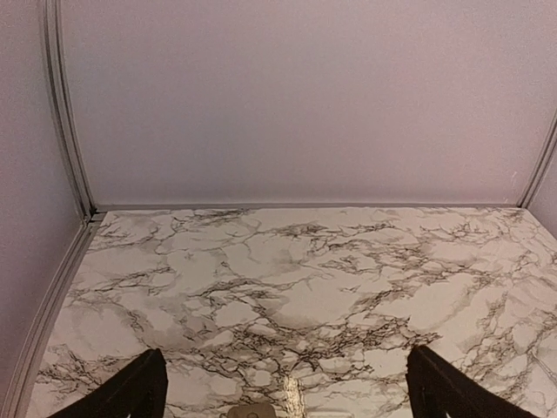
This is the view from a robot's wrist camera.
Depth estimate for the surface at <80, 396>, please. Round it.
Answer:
24 centimetres
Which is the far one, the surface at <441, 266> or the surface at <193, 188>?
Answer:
the surface at <193, 188>
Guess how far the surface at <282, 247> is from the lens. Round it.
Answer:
49 centimetres
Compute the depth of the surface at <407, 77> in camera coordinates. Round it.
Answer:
50 centimetres
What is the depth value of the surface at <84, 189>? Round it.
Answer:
53 centimetres
